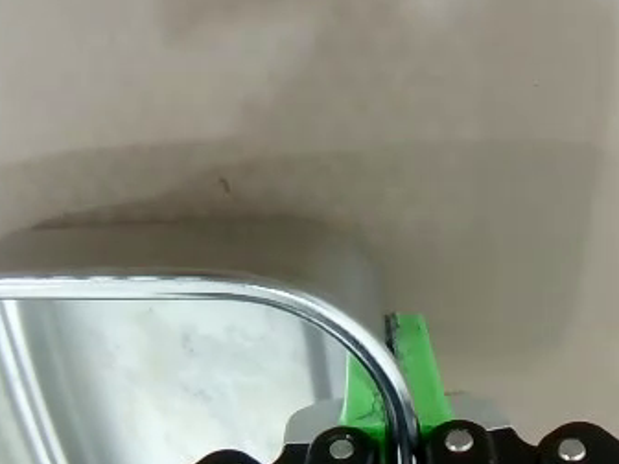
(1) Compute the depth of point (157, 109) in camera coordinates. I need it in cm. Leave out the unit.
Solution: 15.6
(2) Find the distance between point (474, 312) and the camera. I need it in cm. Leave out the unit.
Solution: 16.2
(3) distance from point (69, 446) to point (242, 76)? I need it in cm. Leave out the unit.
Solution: 12.6
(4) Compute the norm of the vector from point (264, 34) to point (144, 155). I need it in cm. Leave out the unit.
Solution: 4.2
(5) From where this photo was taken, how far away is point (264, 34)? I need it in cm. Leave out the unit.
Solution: 14.6
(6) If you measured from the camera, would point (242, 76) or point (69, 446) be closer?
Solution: point (242, 76)
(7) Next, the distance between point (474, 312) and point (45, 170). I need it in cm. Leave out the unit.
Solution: 11.6
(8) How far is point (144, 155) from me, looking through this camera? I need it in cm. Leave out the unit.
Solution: 16.0
